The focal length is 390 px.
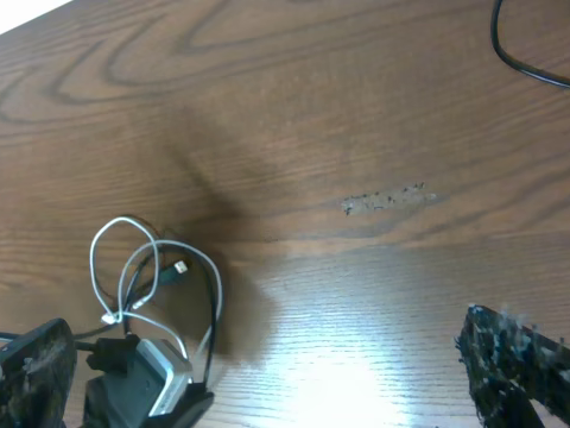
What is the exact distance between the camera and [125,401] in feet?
0.915

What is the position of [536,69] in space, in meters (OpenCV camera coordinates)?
(0.199, -0.115, 0.319)

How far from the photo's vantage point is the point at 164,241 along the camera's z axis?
42.8 centimetres

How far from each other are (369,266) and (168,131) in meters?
0.260

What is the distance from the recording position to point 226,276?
40.8cm

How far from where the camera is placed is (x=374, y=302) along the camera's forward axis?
0.364 m

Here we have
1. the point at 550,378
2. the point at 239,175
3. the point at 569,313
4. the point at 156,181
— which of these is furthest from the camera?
the point at 156,181

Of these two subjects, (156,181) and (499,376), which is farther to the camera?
(156,181)

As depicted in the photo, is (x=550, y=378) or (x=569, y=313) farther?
(x=569, y=313)

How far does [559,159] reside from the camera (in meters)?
0.316

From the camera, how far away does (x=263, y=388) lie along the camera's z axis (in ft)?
1.316

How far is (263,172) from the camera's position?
392mm

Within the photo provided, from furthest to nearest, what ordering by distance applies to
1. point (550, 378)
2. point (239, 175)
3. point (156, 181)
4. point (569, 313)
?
point (156, 181) → point (239, 175) → point (569, 313) → point (550, 378)

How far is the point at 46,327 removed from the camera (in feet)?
0.272

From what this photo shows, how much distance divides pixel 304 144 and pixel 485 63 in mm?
164

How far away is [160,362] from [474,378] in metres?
0.235

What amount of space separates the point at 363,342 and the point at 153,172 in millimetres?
287

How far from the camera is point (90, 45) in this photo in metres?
0.452

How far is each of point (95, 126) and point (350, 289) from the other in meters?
0.354

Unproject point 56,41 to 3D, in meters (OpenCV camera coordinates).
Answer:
(-0.293, -0.222, 0.469)

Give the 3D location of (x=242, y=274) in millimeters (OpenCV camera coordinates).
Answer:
(-45, 63, 402)

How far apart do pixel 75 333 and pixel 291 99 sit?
1.303 ft

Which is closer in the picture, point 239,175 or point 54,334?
point 54,334
